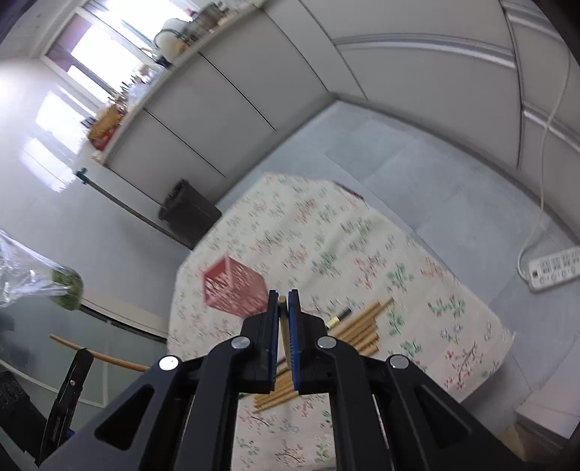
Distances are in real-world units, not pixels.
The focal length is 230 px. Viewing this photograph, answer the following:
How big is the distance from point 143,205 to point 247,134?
28.42 inches

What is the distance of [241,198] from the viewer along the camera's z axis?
65.5 centimetres

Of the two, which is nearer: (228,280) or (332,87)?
(228,280)

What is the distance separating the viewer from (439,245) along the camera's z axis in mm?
522

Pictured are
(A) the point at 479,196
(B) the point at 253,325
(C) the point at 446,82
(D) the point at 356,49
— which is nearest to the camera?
(B) the point at 253,325

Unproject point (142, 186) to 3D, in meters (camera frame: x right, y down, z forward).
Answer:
(-0.873, -0.300, 1.150)

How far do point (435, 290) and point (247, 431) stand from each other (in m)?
0.38

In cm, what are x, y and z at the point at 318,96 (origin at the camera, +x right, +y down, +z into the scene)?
(17.5, -82.8, 118.8)

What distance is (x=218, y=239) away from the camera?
62.5 centimetres

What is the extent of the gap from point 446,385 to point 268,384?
26.3 cm

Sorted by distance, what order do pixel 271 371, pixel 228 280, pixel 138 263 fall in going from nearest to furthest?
pixel 271 371 < pixel 228 280 < pixel 138 263

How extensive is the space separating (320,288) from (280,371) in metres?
0.15

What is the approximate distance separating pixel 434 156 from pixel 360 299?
0.64 meters

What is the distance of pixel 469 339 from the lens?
0.20 metres

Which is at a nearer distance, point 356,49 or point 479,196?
point 479,196

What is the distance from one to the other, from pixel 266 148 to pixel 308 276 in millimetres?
1102

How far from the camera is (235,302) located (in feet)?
1.26

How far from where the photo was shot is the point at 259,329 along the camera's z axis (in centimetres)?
8.7

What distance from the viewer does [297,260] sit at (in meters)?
0.43

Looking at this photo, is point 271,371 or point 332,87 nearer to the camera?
point 271,371

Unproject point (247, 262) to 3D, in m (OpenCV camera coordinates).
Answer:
(-0.095, 0.059, 0.505)

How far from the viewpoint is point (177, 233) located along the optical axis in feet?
3.99

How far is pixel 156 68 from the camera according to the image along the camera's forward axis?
1.15 meters
